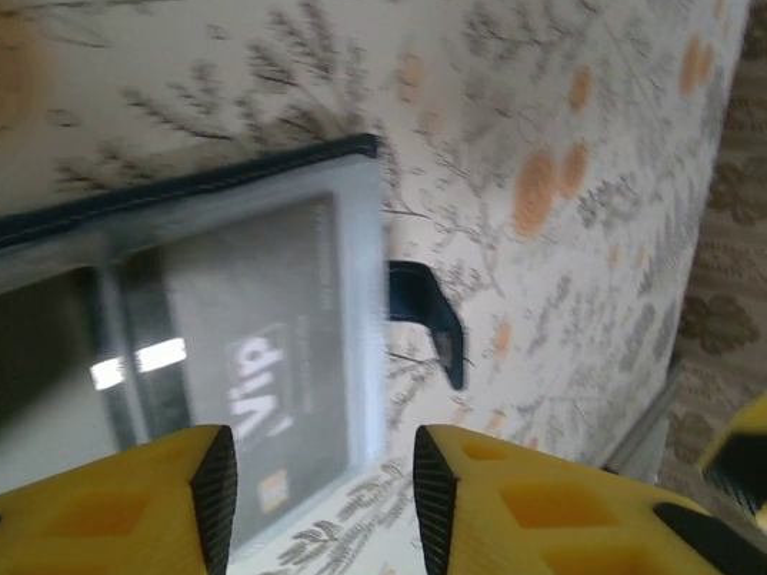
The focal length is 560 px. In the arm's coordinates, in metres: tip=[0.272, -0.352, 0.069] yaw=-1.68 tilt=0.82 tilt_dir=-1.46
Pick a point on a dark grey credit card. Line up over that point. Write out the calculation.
Dark grey credit card: pixel (244, 288)
Going straight down, the gripper lands at: (193, 371)
Error right in the picture: about 0.014 m
Error up in the picture: about 0.015 m
Picture right, in the arm's axes = (cos(yaw), sin(yaw)) = (cos(-1.68), sin(-1.68)) = (-0.109, -0.994)
Picture up, in the arm's axes = (-sin(yaw), cos(yaw)) = (0.994, -0.109)
Move = error right * picture right + error up * picture up = 0.014 * (-0.109, -0.994) + 0.015 * (0.994, -0.109) = (0.013, -0.016) m
New position = tip + move = (0.272, -0.352) + (0.013, -0.016) = (0.285, -0.368) m
Distance to move = sqrt(0.013^2 + (-0.016)^2) = 0.021 m
Lined up already (within 0.02 m)? 0.021 >= 0.02, so no
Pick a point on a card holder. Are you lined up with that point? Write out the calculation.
Card holder: pixel (42, 341)
Going straight down, the gripper lands at: (193, 371)
Error right in the picture: about -0.028 m
Error up in the picture: about 0.017 m
Picture right, in the arm's axes = (cos(yaw), sin(yaw)) = (cos(-1.68), sin(-1.68)) = (-0.109, -0.994)
Picture up, in the arm's axes = (-sin(yaw), cos(yaw)) = (0.994, -0.109)
Move = error right * picture right + error up * picture up = -0.028 * (-0.109, -0.994) + 0.017 * (0.994, -0.109) = (0.020, 0.026) m
New position = tip + move = (0.272, -0.352) + (0.020, 0.026) = (0.292, -0.326) m
Distance to move = sqrt(0.020^2 + 0.026^2) = 0.033 m
Lined up (within 0.02 m)? 0.033 >= 0.02, so no
